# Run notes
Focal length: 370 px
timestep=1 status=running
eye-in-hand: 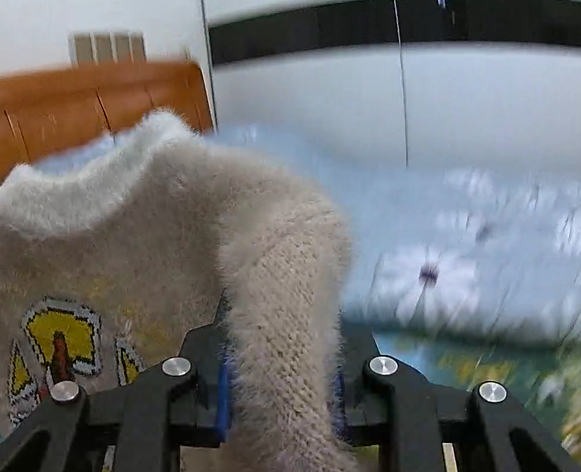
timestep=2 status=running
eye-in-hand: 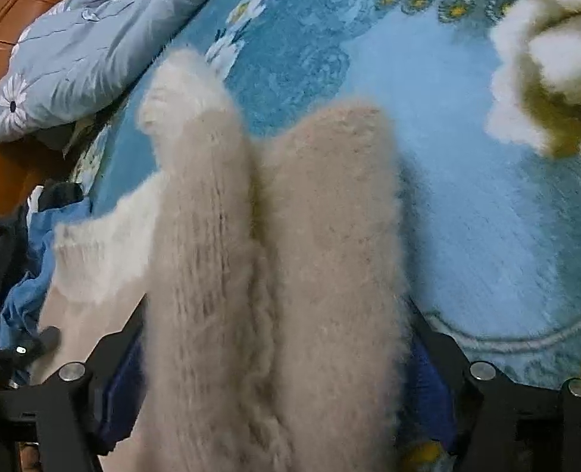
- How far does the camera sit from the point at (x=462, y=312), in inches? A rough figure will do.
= 4
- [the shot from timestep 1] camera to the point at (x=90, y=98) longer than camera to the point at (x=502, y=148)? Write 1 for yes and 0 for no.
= 0
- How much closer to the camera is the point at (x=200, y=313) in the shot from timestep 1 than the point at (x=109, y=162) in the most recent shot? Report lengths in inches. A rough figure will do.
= 17
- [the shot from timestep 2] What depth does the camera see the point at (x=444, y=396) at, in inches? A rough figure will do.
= 3
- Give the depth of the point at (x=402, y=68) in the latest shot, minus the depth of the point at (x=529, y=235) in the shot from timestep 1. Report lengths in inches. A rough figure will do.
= -22
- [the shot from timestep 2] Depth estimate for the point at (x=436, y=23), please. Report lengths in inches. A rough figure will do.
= 6
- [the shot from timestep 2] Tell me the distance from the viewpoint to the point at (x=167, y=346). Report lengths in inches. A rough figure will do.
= 3
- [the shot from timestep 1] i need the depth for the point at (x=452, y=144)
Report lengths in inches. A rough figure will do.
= 63
